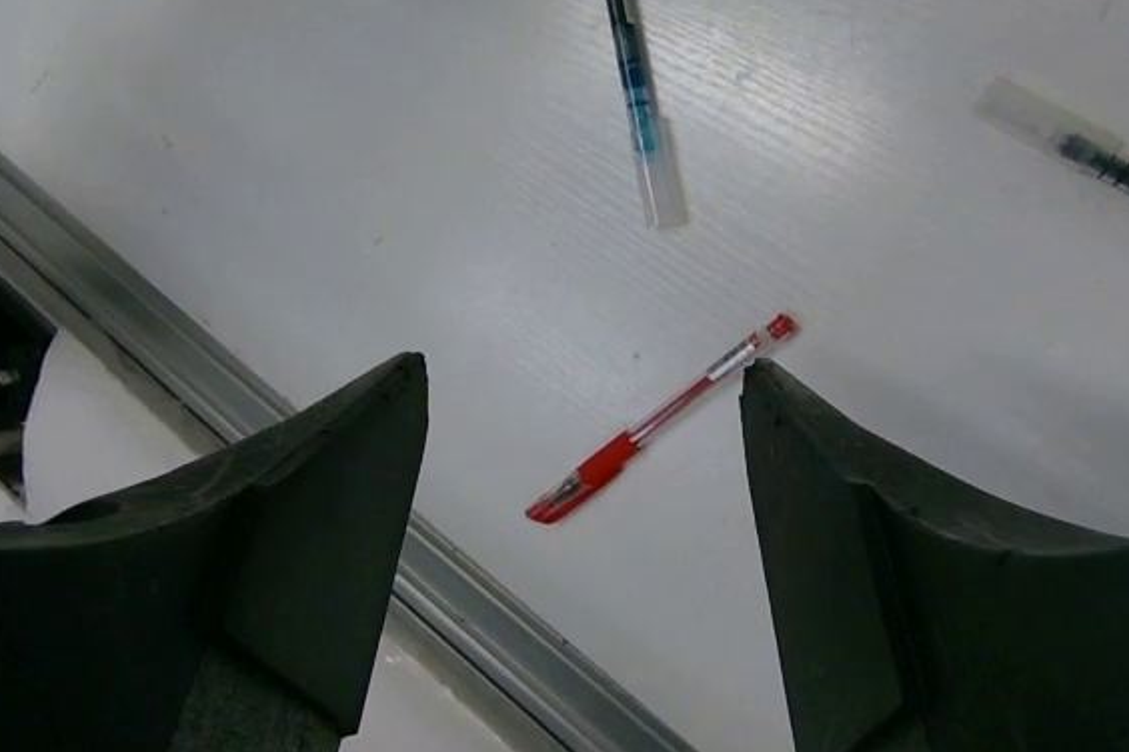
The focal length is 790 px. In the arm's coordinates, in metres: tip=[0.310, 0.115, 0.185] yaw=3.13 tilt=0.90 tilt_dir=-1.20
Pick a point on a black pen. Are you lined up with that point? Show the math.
Black pen: pixel (1125, 175)
Where the gripper would land if lowered straight down: (790, 299)
Offset right in the picture ≈ 0.107 m
Offset up in the picture ≈ 0.044 m
Picture right, in the arm's axes = (cos(yaw), sin(yaw)) = (cos(3.13), sin(3.13)) = (-1.000, 0.012)
Picture up, in the arm's axes = (-sin(yaw), cos(yaw)) = (-0.012, -1.000)
Move = offset right × picture right + offset up × picture up = 0.107 × (-1.000, 0.012) + 0.044 × (-0.012, -1.000) = (-0.108, -0.043) m
Goal = tip + move = (0.310, 0.115) + (-0.108, -0.043) = (0.202, 0.072) m
Distance to move = √((-0.108)² + (-0.043)²) = 0.116 m
Lined up (within 0.02 m)? 0.116 ≥ 0.02, so no
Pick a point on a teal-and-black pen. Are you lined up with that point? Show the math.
Teal-and-black pen: pixel (627, 39)
Where the gripper would land if lowered straight down: (790, 299)
Offset right in the picture ≈ -0.064 m
Offset up in the picture ≈ 0.103 m
Picture right, in the arm's axes = (cos(yaw), sin(yaw)) = (cos(3.13), sin(3.13)) = (-1.000, 0.012)
Picture up, in the arm's axes = (-sin(yaw), cos(yaw)) = (-0.012, -1.000)
Move = offset right × picture right + offset up × picture up = -0.064 × (-1.000, 0.012) + 0.103 × (-0.012, -1.000) = (0.063, -0.104) m
Goal = tip + move = (0.310, 0.115) + (0.063, -0.104) = (0.373, 0.011) m
Distance to move = √(0.063² + (-0.104)²) = 0.122 m
Lined up (within 0.02 m)? 0.122 ≥ 0.02, so no
